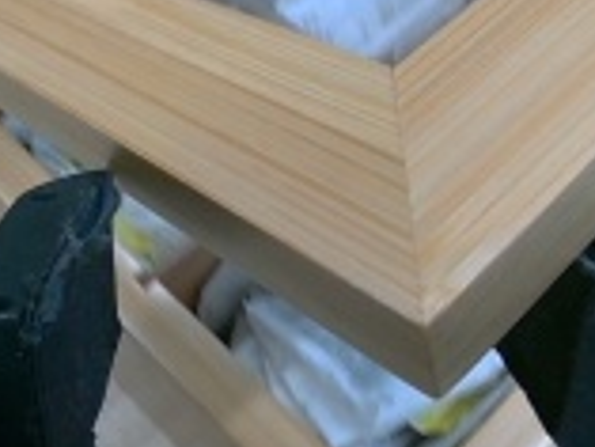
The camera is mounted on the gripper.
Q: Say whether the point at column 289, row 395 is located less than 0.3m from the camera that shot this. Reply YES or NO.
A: YES
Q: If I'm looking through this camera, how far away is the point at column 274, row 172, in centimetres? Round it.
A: 10cm
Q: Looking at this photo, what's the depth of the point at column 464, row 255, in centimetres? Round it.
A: 8cm
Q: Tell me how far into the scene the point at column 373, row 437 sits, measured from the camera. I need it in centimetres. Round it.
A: 17cm
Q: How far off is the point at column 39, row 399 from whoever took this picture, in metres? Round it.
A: 0.08m
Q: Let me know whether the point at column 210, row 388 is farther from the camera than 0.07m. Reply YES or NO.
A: YES
